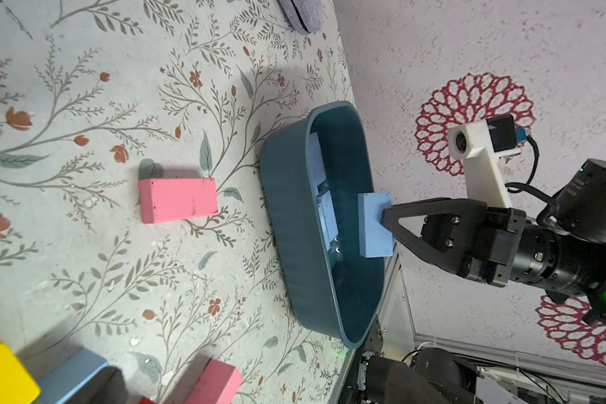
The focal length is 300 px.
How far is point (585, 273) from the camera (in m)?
0.273
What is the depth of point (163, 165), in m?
0.231
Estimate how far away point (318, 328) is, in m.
0.332
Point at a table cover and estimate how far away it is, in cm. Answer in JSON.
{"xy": [85, 129], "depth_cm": 18.8}
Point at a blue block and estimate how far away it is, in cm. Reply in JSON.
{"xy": [375, 224], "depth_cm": 30.5}
